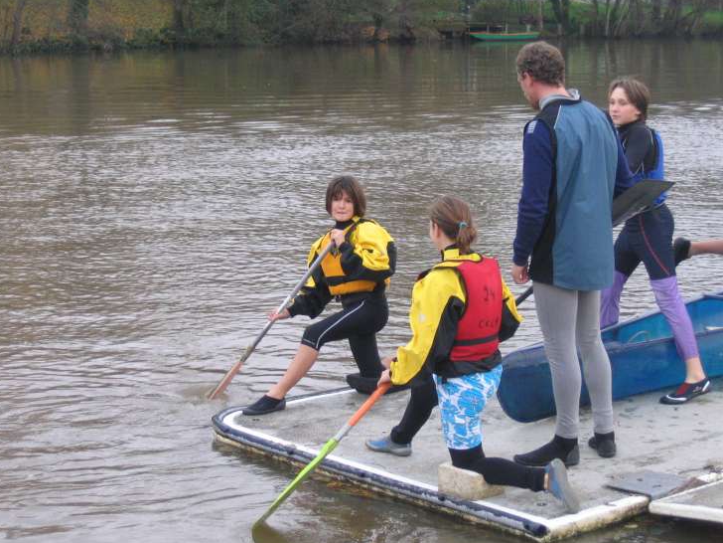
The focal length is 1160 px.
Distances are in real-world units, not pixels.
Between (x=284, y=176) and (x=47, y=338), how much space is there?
710 cm

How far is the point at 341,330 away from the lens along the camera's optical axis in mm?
6086

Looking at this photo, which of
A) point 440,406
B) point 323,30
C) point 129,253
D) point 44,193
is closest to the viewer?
point 440,406

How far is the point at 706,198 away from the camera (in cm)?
1273

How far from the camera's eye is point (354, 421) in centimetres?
495

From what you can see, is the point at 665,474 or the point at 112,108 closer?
the point at 665,474

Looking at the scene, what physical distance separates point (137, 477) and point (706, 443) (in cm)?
273

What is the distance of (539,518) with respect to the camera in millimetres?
4705

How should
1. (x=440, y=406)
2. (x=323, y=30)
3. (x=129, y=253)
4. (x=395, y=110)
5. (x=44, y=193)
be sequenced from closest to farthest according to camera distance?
(x=440, y=406) < (x=129, y=253) < (x=44, y=193) < (x=395, y=110) < (x=323, y=30)

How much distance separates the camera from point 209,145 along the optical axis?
1790cm

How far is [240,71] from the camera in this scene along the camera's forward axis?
3539 centimetres

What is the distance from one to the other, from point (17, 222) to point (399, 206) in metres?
4.02

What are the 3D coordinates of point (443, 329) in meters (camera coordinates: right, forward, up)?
(0.33, 4.69, -0.24)

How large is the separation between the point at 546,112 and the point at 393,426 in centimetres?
187

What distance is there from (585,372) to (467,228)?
3.20ft

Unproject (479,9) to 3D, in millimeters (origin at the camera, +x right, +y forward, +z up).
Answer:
(6181, 60769, 13742)

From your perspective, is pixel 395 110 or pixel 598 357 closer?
pixel 598 357

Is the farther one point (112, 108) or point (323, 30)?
point (323, 30)

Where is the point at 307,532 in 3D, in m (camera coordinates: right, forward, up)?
(-0.23, 4.98, -1.12)

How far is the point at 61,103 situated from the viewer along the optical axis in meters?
24.3

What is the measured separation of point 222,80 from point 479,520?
1097 inches

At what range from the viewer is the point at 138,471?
18.7ft

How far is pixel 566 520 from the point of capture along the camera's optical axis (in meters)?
4.67
